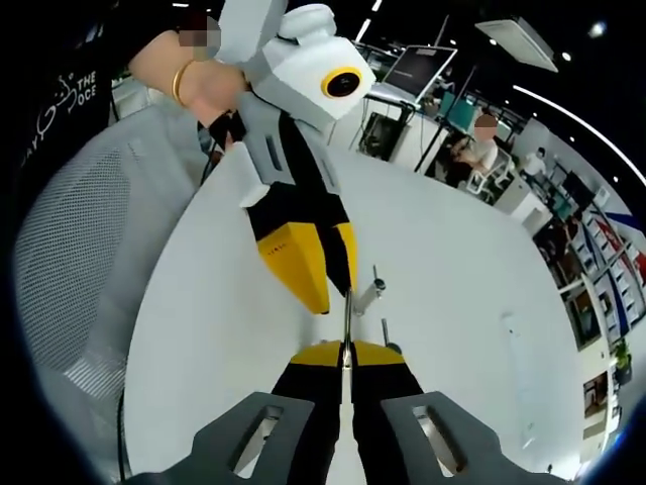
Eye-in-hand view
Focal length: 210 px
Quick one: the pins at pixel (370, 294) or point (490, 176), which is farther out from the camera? point (490, 176)
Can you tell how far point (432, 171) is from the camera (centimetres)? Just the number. 229.9
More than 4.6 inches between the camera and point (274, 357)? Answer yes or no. Yes
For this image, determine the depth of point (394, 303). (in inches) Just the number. 10.5
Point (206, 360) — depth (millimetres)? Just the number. 157
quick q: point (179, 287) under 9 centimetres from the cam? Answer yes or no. No
